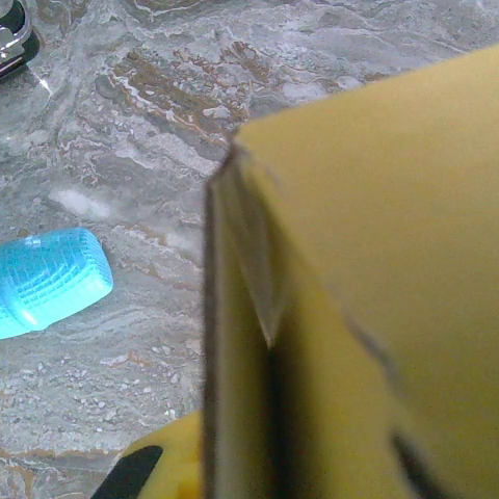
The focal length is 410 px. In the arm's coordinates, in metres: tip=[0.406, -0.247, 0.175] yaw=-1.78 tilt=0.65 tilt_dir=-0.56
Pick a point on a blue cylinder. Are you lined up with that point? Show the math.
Blue cylinder: at (14, 290)
Where the gripper would land if lowered straight down: (226, 349)
Offset right in the image ≈ -0.099 m
Offset up in the image ≈ 0.030 m
Image right, in the arm's axes = (cos(yaw), sin(yaw)) = (cos(-1.78), sin(-1.78)) = (-0.208, -0.978)
Image up, in the arm's axes = (-sin(yaw), cos(yaw)) = (0.978, -0.208)
Move = offset right * image right + offset up * image up = -0.099 * (-0.208, -0.978) + 0.030 * (0.978, -0.208) = (0.050, 0.091) m
Target = tip + move = (0.406, -0.247) + (0.050, 0.091) = (0.456, -0.156) m
Length of the move = sqrt(0.050^2 + 0.091^2) = 0.104 m
Lined up (within 0.02 m)? 0.104 >= 0.02, so no
